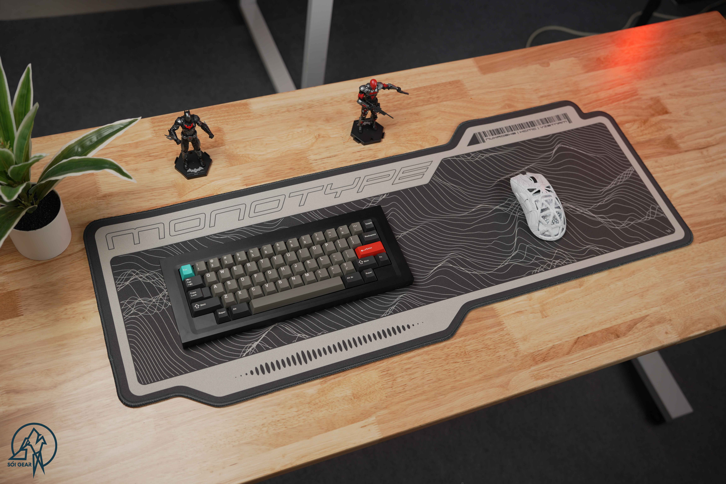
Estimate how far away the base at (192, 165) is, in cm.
117.8
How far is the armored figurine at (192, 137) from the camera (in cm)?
113.0
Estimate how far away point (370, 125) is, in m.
1.19
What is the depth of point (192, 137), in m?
1.11
